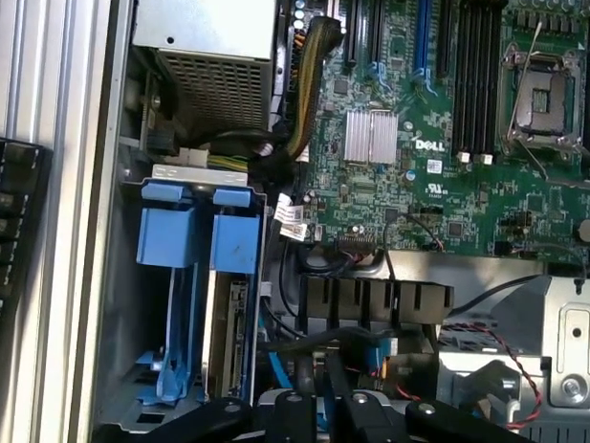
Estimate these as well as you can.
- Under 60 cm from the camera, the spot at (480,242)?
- Yes.
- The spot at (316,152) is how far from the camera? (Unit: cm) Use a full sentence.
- The estimated depth of the spot at (316,152) from the camera is 31.7 cm.
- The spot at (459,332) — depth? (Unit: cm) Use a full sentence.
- As far as I can tell, the spot at (459,332) is 28.2 cm from the camera.
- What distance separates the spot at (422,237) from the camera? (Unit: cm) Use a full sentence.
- The range from the camera to the spot at (422,237) is 32.2 cm.
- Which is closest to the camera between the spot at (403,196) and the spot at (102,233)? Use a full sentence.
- In the depth comparison of the spot at (403,196) and the spot at (102,233), the closer one is the spot at (102,233).
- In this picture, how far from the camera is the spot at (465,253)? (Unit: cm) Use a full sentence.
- Along the camera's viewing axis, the spot at (465,253) is 32.5 cm out.
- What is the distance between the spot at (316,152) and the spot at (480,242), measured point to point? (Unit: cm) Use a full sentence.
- The estimated distance from the spot at (480,242) to the spot at (316,152) is 16.3 cm.
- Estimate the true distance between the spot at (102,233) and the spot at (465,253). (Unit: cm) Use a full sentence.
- The direct distance between the spot at (102,233) and the spot at (465,253) works out to 28.4 cm.
